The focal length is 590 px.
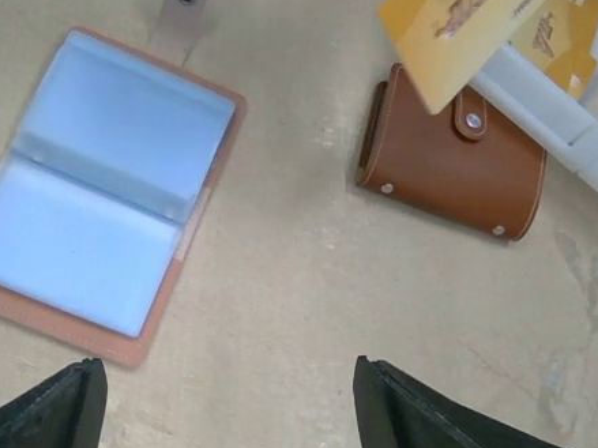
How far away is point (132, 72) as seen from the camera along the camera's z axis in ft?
1.010

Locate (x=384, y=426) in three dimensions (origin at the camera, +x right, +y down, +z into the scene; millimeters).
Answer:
(17, 41, 121)

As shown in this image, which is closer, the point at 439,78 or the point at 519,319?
the point at 439,78

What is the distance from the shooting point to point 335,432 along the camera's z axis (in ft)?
1.009

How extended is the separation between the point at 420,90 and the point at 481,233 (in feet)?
0.465

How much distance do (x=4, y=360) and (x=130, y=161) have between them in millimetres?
115

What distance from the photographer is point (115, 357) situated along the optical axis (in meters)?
0.280

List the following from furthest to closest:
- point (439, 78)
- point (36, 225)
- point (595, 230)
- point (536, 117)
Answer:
point (595, 230) → point (536, 117) → point (36, 225) → point (439, 78)

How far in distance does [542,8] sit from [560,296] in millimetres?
192

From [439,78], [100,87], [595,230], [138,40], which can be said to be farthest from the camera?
[595,230]

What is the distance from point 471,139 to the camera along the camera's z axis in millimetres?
352

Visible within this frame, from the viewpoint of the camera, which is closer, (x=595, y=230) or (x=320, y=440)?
(x=320, y=440)

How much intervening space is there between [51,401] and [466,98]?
0.311 meters

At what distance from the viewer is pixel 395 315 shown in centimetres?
33.5

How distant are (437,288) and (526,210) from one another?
0.068m

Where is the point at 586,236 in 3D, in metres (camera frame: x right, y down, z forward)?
(0.178, 0.008, 0.388)

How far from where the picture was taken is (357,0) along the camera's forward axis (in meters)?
0.381

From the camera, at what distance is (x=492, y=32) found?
255 mm

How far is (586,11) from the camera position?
42.8 cm

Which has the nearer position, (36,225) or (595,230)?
(36,225)

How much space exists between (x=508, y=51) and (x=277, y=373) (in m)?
0.220

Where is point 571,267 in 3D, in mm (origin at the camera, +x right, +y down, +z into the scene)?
(165, 27, 379)

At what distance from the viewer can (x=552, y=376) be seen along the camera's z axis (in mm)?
355
